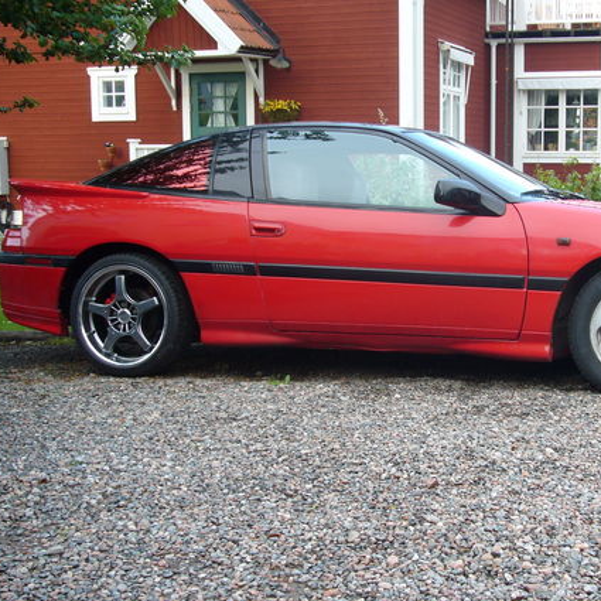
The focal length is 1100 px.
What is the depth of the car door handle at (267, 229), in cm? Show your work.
Edges: (250, 228), (285, 230)
Actual size ≈ 16.0 cm
Apparent size = √((285 − 250)² + (230 − 228)²) = 35 px
Depth = focal length × actual size ÷ apparent size = 1100 × 16.0 ÷ 35 = 502.9 cm
